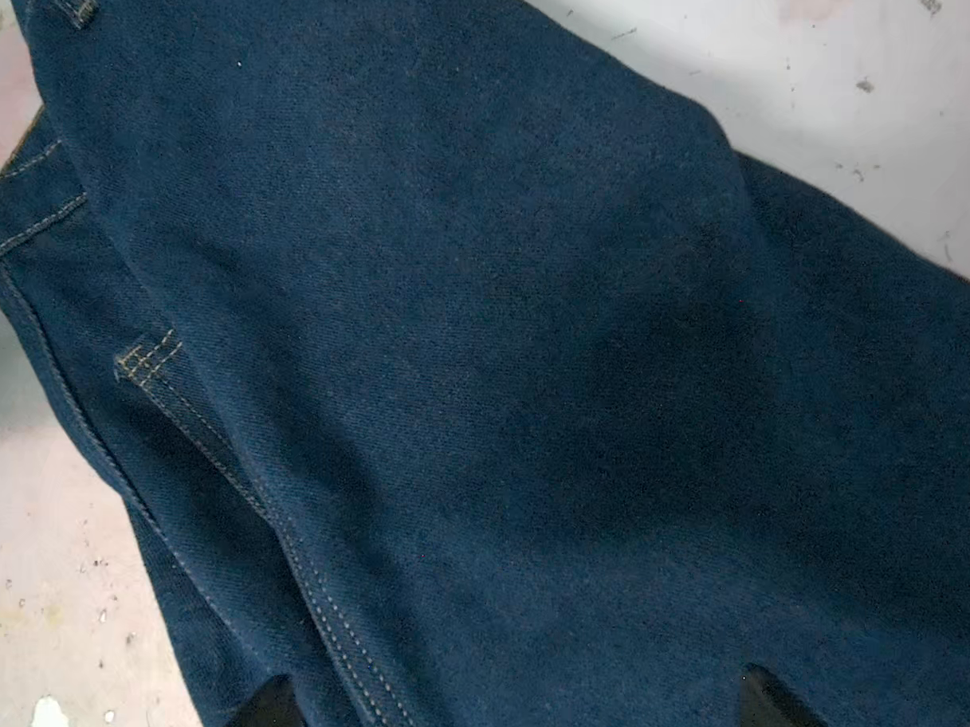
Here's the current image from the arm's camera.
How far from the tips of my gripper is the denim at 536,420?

8.3 centimetres.

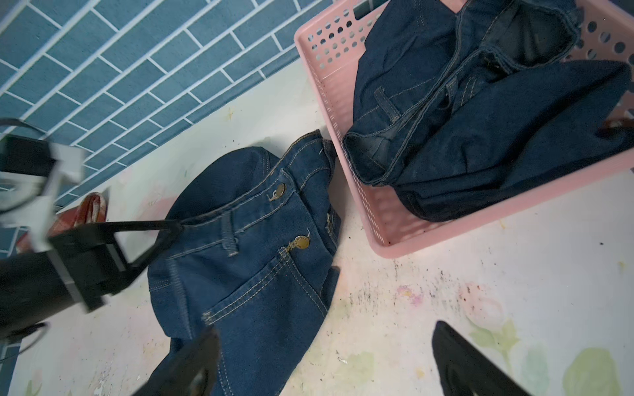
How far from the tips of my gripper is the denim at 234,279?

19.0 centimetres.

